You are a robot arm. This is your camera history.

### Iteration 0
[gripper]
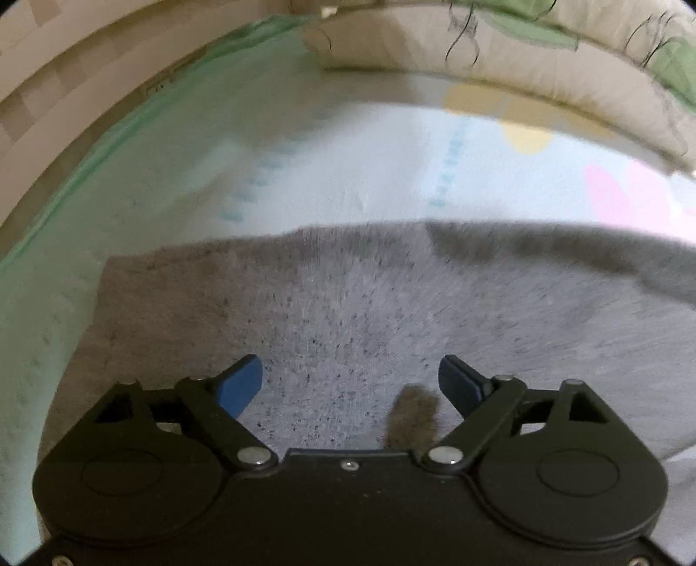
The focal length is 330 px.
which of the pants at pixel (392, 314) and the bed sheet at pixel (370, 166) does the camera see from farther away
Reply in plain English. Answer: I'd go with the bed sheet.
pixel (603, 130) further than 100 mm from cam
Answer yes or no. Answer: Yes
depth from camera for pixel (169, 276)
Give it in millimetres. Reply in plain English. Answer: Roughly 219 mm from the viewpoint.
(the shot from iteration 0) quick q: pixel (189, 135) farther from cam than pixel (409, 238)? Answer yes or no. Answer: Yes
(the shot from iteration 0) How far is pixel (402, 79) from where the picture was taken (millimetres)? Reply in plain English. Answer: Approximately 370 mm.

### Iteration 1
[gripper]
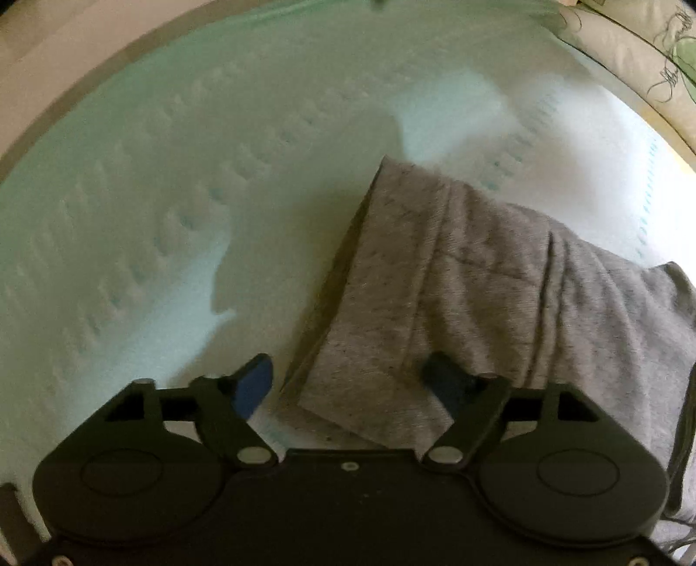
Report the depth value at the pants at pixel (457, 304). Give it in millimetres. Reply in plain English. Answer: That's 154 mm.
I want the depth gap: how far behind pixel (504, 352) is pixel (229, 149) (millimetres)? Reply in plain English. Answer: I'd say 72 mm.
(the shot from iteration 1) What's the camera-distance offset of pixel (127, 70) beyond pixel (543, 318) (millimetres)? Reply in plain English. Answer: By about 128 mm.
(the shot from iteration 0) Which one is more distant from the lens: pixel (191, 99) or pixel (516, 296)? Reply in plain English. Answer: Pixel (191, 99) sits farther back.
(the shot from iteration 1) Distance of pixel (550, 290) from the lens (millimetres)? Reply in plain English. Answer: About 158 mm.
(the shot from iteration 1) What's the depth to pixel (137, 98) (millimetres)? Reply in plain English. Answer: About 251 mm from the camera.
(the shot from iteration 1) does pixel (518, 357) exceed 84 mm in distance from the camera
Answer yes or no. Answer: Yes
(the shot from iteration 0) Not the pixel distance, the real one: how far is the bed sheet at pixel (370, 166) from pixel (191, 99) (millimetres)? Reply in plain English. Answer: About 385 mm, straight-line.
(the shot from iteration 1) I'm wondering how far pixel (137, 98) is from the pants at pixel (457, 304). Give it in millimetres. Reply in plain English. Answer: Roughly 378 mm.
